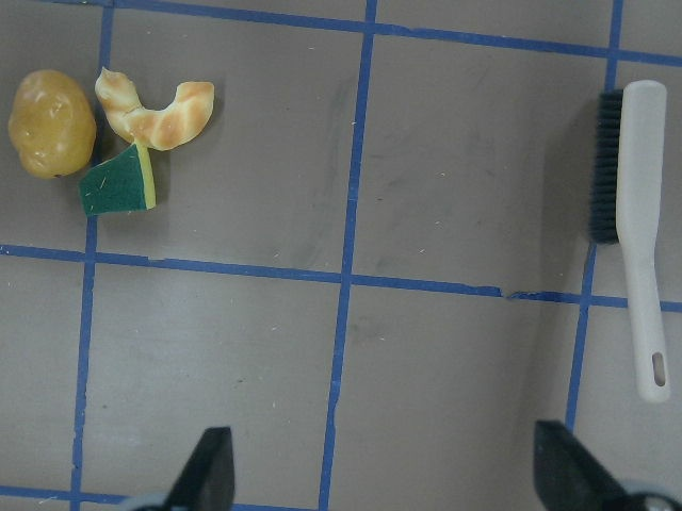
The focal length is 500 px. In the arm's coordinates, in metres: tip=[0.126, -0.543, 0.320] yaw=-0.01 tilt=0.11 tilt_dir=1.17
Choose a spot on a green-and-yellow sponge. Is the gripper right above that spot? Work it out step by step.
Green-and-yellow sponge: at (119, 183)
Spot straight below the gripper: (345, 316)
Error right in the image ≈ -0.198 m
Error up in the image ≈ 0.126 m
Image right, in the arm's axes = (cos(yaw), sin(yaw)) = (cos(-0.01), sin(-0.01)) = (1.000, -0.010)
Image up, in the arm's axes = (-sin(yaw), cos(yaw)) = (0.010, 1.000)
Move = error right × image right + error up × image up = -0.198 × (1.000, -0.010) + 0.126 × (0.010, 1.000) = (-0.197, 0.128) m
Target = tip + move = (0.126, -0.543) + (-0.197, 0.128) = (-0.071, -0.415) m
Length of the move = √((-0.197)² + 0.128²) = 0.235 m
Lined up (within 0.02 m)? 0.235 ≥ 0.02, so no
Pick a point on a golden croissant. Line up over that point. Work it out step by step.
Golden croissant: at (162, 131)
Spot straight below the gripper: (345, 316)
Error right in the image ≈ -0.161 m
Error up in the image ≈ 0.172 m
Image right, in the arm's axes = (cos(yaw), sin(yaw)) = (cos(-0.01), sin(-0.01)) = (1.000, -0.010)
Image up, in the arm's axes = (-sin(yaw), cos(yaw)) = (0.010, 1.000)
Move = error right × image right + error up × image up = -0.161 × (1.000, -0.010) + 0.172 × (0.010, 1.000) = (-0.159, 0.174) m
Target = tip + move = (0.126, -0.543) + (-0.159, 0.174) = (-0.033, -0.369) m
Length of the move = √((-0.159)² + 0.174²) = 0.236 m
Lined up already (within 0.02 m)? 0.236 ≥ 0.02, so no
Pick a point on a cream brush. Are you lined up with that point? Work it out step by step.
Cream brush: at (640, 213)
Spot straight below the gripper: (345, 316)
Error right in the image ≈ 0.260 m
Error up in the image ≈ 0.091 m
Image right, in the arm's axes = (cos(yaw), sin(yaw)) = (cos(-0.01), sin(-0.01)) = (1.000, -0.010)
Image up, in the arm's axes = (-sin(yaw), cos(yaw)) = (0.010, 1.000)
Move = error right × image right + error up × image up = 0.260 × (1.000, -0.010) + 0.091 × (0.010, 1.000) = (0.261, 0.088) m
Target = tip + move = (0.126, -0.543) + (0.261, 0.088) = (0.387, -0.455) m
Length of the move = √(0.261² + 0.088²) = 0.275 m
Lined up (within 0.02 m)? 0.275 ≥ 0.02, so no
